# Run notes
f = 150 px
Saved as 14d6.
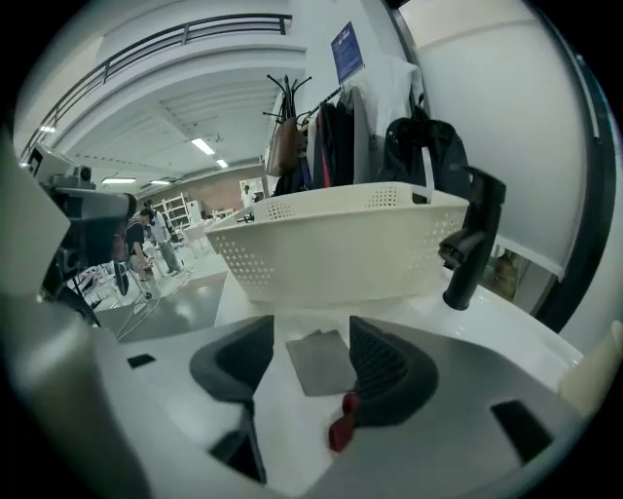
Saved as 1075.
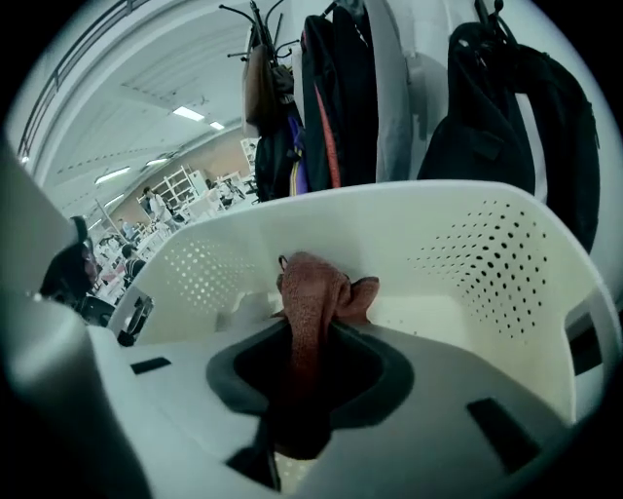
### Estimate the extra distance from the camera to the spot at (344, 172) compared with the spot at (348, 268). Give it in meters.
0.272

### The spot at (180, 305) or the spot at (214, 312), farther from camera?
spot at (214, 312)

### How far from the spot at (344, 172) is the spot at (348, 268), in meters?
0.374

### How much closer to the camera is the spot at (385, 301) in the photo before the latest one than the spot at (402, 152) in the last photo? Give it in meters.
0.043

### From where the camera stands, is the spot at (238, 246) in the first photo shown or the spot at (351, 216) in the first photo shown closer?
spot at (351, 216) in the first photo shown

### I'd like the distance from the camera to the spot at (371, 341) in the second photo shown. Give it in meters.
0.070

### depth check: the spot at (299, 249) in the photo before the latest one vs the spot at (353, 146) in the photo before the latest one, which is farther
spot at (353, 146) in the photo before the latest one

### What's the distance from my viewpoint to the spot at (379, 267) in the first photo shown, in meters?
0.168

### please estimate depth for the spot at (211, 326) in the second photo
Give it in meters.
0.178

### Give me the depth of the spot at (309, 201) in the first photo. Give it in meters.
0.376

